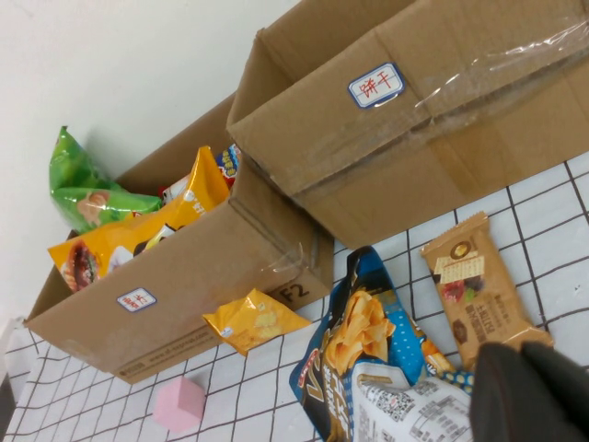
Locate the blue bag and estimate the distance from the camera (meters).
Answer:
[368, 350], 0.378 meters

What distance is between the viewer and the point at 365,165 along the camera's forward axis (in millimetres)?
466

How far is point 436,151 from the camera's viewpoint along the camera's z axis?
0.451 metres

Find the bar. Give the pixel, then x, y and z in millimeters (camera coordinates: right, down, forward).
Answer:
[474,291], at (134, 42, 412)

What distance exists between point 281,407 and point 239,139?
24.0 centimetres

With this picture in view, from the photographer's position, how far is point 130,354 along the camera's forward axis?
24.97 inches

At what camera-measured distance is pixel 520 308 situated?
15.00 inches

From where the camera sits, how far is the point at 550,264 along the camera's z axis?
0.405 meters

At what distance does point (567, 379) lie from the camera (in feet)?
0.318

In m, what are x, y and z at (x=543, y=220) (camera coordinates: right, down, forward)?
(0.193, -0.010, 0.434)

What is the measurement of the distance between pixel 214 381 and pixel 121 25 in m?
0.406

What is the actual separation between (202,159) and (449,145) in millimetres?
215

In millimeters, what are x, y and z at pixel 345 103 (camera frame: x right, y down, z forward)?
(40, -98, 419)

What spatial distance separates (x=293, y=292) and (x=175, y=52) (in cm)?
31.6

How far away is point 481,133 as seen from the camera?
17.11 inches

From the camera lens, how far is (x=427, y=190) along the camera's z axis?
0.488 metres

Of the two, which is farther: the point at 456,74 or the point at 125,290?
the point at 125,290

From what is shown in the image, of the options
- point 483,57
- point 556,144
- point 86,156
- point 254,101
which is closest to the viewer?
point 483,57

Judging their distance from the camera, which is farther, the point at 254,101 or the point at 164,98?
the point at 164,98
